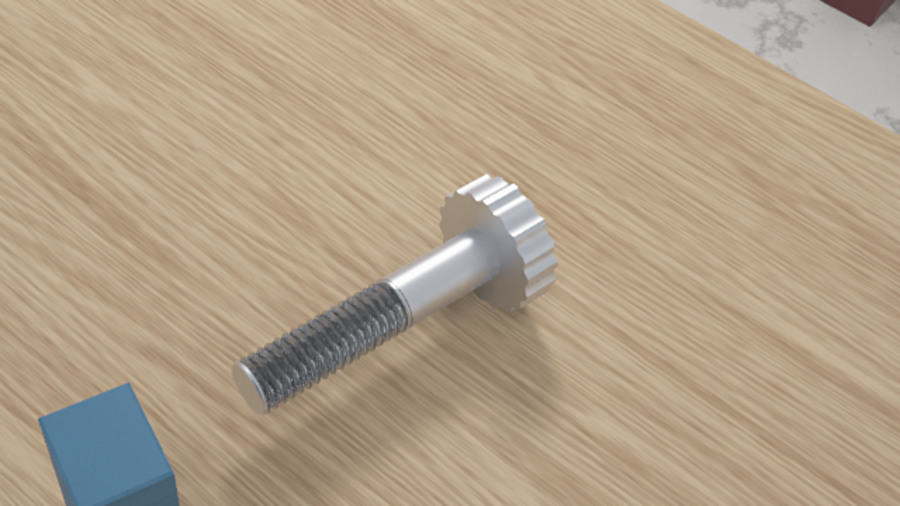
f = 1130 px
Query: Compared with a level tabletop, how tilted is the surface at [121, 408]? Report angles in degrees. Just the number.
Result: 0
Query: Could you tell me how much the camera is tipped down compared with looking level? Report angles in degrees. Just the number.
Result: 50
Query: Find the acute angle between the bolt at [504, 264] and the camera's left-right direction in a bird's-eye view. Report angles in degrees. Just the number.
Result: 40
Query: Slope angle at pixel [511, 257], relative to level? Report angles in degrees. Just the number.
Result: 90
